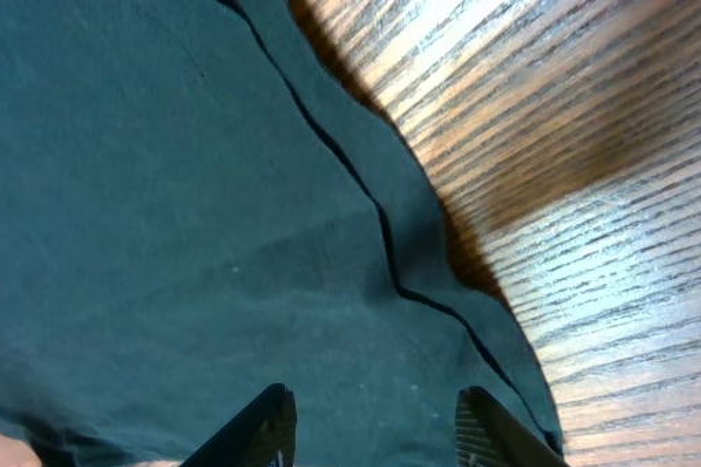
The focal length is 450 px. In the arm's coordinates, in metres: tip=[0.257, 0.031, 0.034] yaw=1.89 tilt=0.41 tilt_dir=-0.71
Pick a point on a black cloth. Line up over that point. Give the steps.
Black cloth: at (193, 241)
Going straight down, the gripper lands at: (428, 282)
Gap right in the image ~ -0.087 m
Gap up in the image ~ -0.009 m (measured parallel to the ground, though from here the point appears above the landing spot)
Image right, in the arm's axes = (cos(yaw), sin(yaw)) = (cos(1.89), sin(1.89)) = (-0.314, 0.949)
Image up, in the arm's axes = (-sin(yaw), cos(yaw)) = (-0.949, -0.314)
Move = gap right * image right + gap up * image up = -0.087 * (-0.314, 0.949) + (-0.009) * (-0.949, -0.314) = (0.036, -0.080) m
Goal = tip + move = (0.257, 0.031) + (0.036, -0.080) = (0.293, -0.049) m
Length of the move = sqrt(0.036**2 + (-0.080)**2) = 0.088 m
Lined up to begin with (within 0.02 m)? 0.088 >= 0.02, so no
